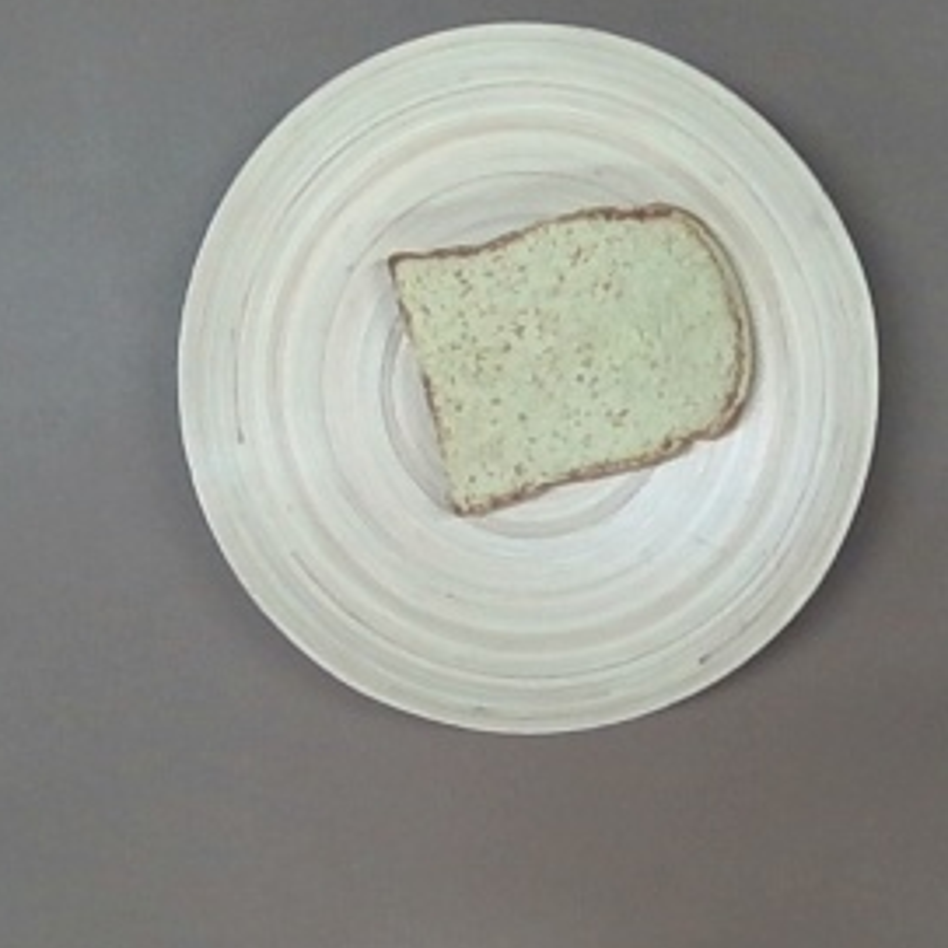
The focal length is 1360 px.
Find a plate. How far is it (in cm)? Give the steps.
Pixel: (592, 603)
Edges: (528, 26), (528, 732)
Apparent size = 732 - 26 = 706 px
Physical size ≈ 30.1 cm
Depth = focal length * physical size / apparent size = 1360 * 30.1 / 706 = 58.0 cm
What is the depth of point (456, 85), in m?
0.56
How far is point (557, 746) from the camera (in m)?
0.65
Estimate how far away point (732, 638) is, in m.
0.59
